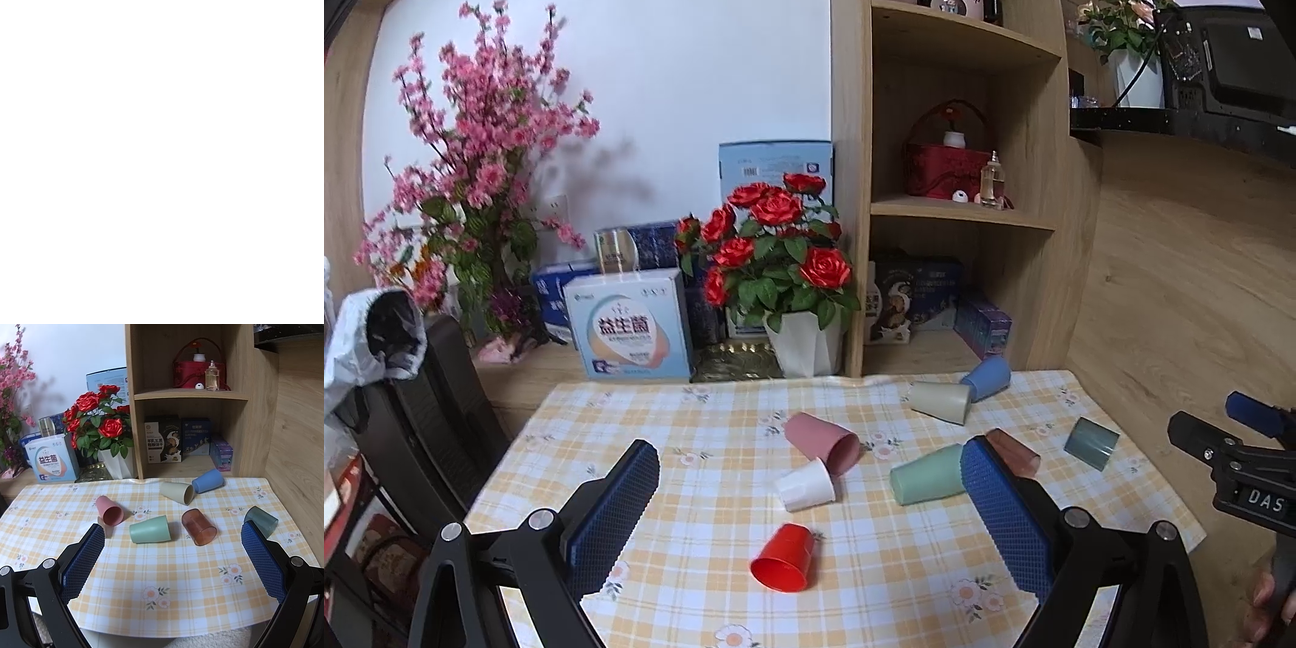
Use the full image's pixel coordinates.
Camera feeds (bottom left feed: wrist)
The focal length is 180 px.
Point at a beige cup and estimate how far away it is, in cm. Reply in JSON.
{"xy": [178, 492], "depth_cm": 59.7}
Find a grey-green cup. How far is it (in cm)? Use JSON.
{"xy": [261, 520], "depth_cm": 46.2}
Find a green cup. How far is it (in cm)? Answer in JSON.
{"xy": [149, 529], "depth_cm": 45.6}
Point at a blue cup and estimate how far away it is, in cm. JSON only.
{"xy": [207, 480], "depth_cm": 65.7}
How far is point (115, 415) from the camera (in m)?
0.673
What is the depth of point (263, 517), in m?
0.464
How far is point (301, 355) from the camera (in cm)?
35.3
